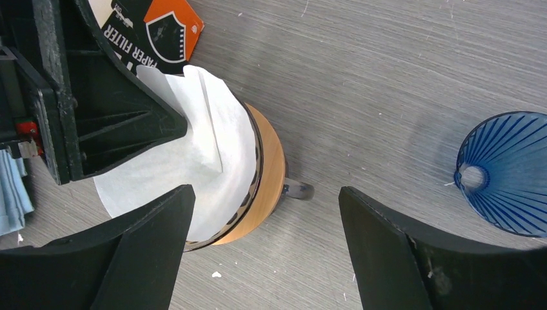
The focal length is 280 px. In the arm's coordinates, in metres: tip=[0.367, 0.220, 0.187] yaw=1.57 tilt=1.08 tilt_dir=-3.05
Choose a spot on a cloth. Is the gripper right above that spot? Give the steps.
Cloth: at (16, 206)
Where the gripper would land: (280, 198)
Offset right in the image ≈ -0.348 m
Offset up in the image ≈ -0.003 m
Image right, in the arm's axes = (cos(yaw), sin(yaw)) = (cos(1.57), sin(1.57)) = (0.001, 1.000)
Image up, in the arm's axes = (-sin(yaw), cos(yaw)) = (-1.000, 0.001)
Move = offset right × image right + offset up × image up = -0.348 × (0.001, 1.000) + (-0.003) × (-1.000, 0.001) = (0.003, -0.348) m
New position = tip + move = (0.367, 0.220) + (0.003, -0.348) = (0.370, -0.128) m
Length of the move = √(0.003² + (-0.348)²) = 0.348 m
Lined up (within 0.02 m)? 0.348 ≥ 0.02, so no
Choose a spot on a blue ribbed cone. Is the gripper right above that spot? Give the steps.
Blue ribbed cone: at (502, 155)
Where the gripper would land: (280, 198)
Offset right in the image ≈ 0.189 m
Offset up in the image ≈ 0.038 m
Image right, in the arm's axes = (cos(yaw), sin(yaw)) = (cos(1.57), sin(1.57)) = (0.001, 1.000)
Image up, in the arm's axes = (-sin(yaw), cos(yaw)) = (-1.000, 0.001)
Move = offset right × image right + offset up × image up = 0.189 × (0.001, 1.000) + 0.038 × (-1.000, 0.001) = (-0.038, 0.189) m
New position = tip + move = (0.367, 0.220) + (-0.038, 0.189) = (0.329, 0.409) m
Length of the move = √((-0.038)² + 0.189²) = 0.193 m
Lined up (within 0.02 m)? 0.193 ≥ 0.02, so no
